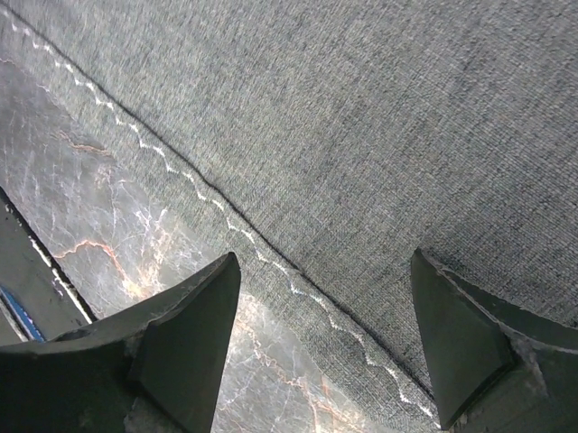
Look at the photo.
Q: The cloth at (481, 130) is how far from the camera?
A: 13.7 cm
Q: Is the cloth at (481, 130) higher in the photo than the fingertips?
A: yes
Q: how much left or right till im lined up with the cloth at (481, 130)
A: 5.5 cm to the right
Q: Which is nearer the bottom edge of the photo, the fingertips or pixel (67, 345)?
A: pixel (67, 345)
